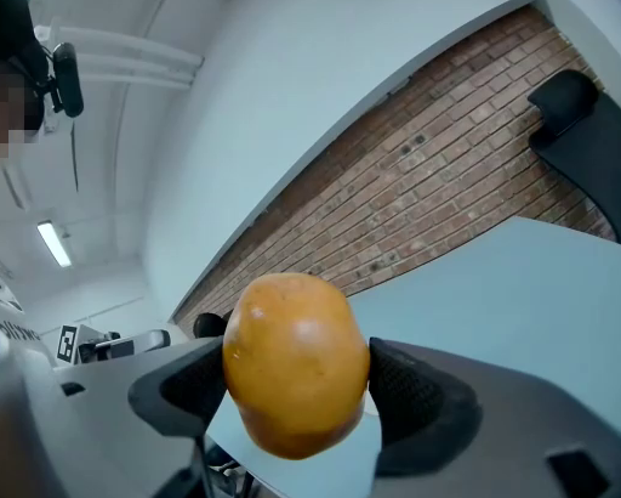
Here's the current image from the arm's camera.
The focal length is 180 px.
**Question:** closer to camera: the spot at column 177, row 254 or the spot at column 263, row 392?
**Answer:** The spot at column 263, row 392.

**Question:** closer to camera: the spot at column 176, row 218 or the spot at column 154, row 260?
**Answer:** The spot at column 176, row 218.

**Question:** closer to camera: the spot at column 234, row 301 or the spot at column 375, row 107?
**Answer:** The spot at column 375, row 107.

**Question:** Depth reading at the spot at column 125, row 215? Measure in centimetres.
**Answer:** 209 centimetres.

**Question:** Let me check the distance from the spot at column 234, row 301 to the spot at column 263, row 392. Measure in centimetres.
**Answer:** 167 centimetres.

